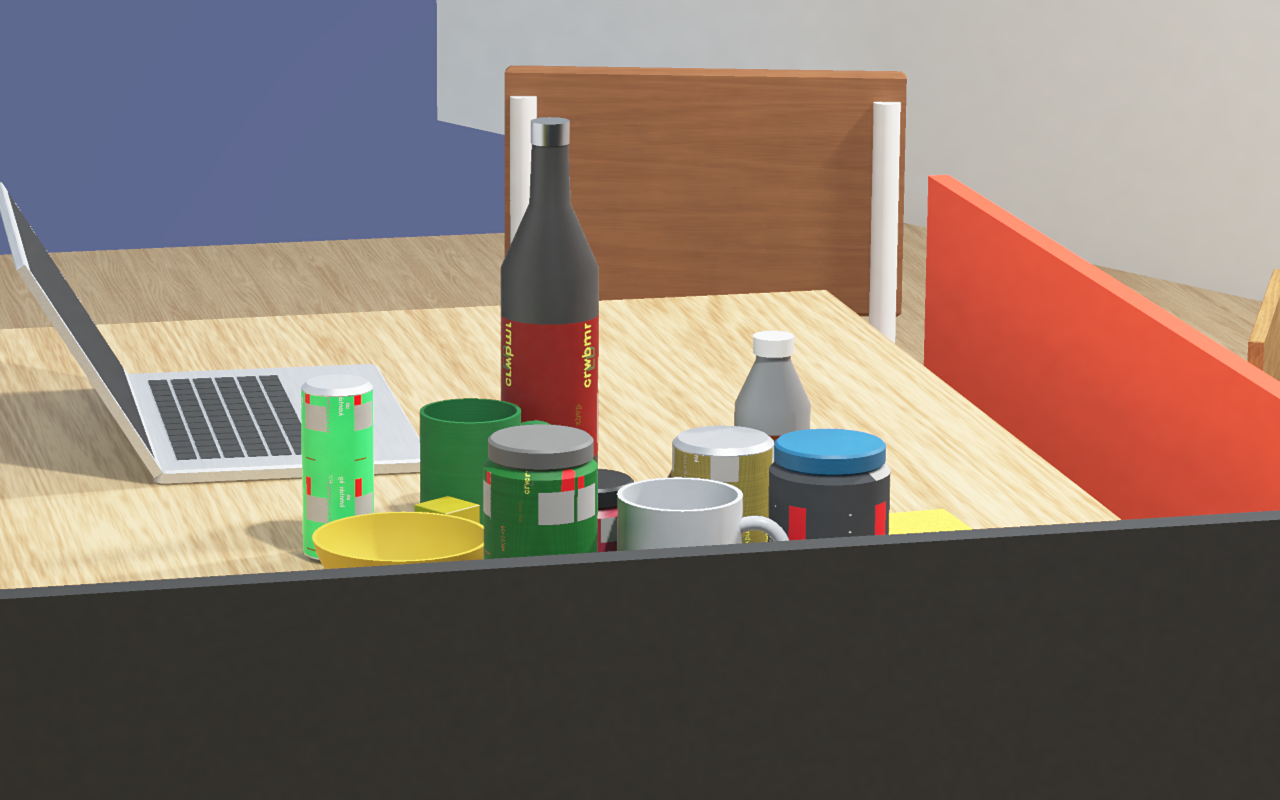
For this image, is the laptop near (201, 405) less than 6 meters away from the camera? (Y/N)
Y
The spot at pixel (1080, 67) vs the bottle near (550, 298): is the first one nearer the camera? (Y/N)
N
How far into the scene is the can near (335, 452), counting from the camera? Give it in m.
3.10 meters
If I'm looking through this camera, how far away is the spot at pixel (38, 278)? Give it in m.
3.31 meters
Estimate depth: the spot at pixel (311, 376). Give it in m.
3.64 meters
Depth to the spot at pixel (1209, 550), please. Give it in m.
2.60 meters
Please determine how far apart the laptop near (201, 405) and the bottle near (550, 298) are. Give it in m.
0.44 meters
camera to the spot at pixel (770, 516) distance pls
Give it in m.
2.97 meters
